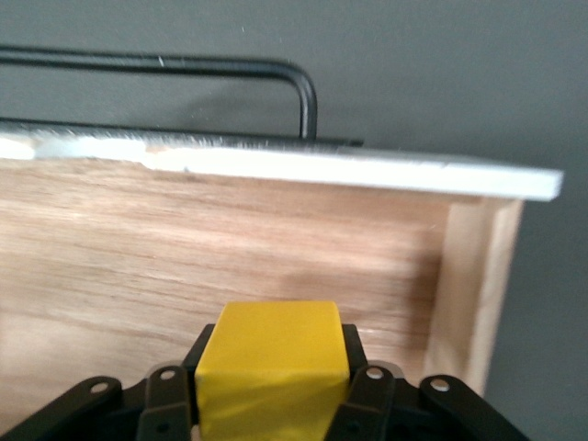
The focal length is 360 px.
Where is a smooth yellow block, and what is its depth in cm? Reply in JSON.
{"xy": [272, 371], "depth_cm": 11.2}
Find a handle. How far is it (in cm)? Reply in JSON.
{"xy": [127, 63], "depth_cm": 14.8}
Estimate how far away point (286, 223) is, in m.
0.194
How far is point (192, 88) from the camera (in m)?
0.287
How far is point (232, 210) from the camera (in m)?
0.194
